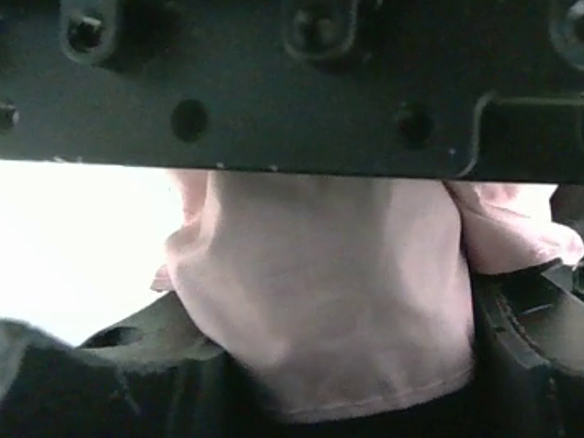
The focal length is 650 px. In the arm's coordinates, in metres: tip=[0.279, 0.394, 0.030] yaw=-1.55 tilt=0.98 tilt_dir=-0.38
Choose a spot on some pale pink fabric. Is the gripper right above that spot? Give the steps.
Pale pink fabric: at (326, 280)
Where the gripper would land: (369, 213)
Offset right in the picture ≈ -0.038 m
Offset up in the picture ≈ 0.001 m
Picture right, in the arm's axes = (cos(yaw), sin(yaw)) = (cos(-1.55), sin(-1.55)) = (0.021, -1.000)
Picture up, in the arm's axes = (-sin(yaw), cos(yaw)) = (1.000, 0.021)
Move = offset right × picture right + offset up × picture up = -0.038 × (0.021, -1.000) + 0.001 × (1.000, 0.021) = (0.000, 0.038) m
Goal = tip + move = (0.279, 0.394) + (0.000, 0.038) = (0.279, 0.432) m
Length of the move = √(0.000² + 0.038²) = 0.038 m
Lined up (within 0.02 m)? 0.038 ≥ 0.02, so no
